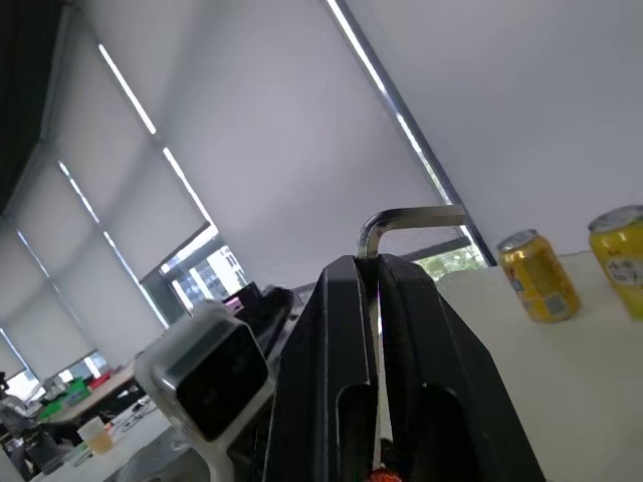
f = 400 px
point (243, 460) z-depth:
17.1 centimeters
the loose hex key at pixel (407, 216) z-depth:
9.9 centimeters
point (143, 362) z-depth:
16.1 centimeters
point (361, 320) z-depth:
7.0 centimeters
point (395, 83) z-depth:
90.4 centimeters
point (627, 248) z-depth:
37.9 centimeters
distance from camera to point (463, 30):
73.4 centimeters
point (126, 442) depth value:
111.5 centimeters
